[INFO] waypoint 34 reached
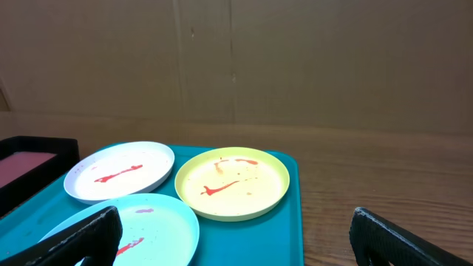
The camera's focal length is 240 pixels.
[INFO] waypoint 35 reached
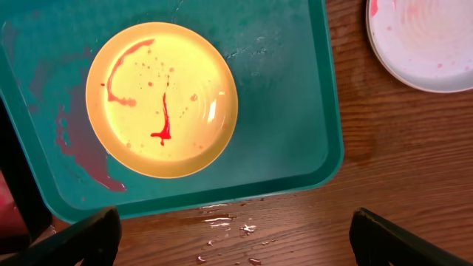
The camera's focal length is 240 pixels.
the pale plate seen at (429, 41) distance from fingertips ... 12.2 inches.
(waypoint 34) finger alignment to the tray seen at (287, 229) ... Right: 2.7 inches, down: 6.9 inches.
